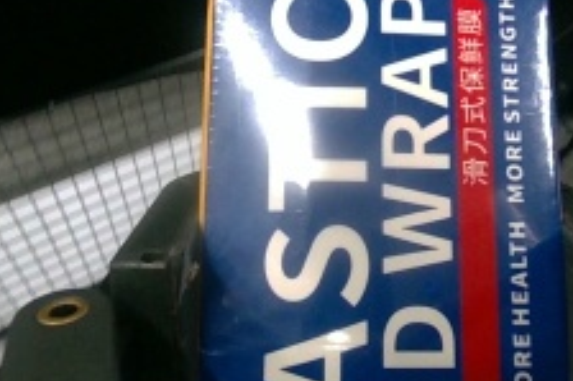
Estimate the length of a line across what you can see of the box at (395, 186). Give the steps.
True span ≈ 4.7 cm
Edges: (200, 186), (558, 186)
Span in the image = 558 - 200 = 358 px
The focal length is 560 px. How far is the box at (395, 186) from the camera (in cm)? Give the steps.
Depth = focal length × true span / span in the image = 560 × 4.7 / 358 = 7.4 cm
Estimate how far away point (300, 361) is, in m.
0.071
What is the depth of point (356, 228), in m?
0.072
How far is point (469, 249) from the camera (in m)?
0.072
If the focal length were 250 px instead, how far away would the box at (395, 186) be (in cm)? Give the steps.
Depth = focal length × true span / span in the image = 250 × 4.7 / 358 = 3.3 cm
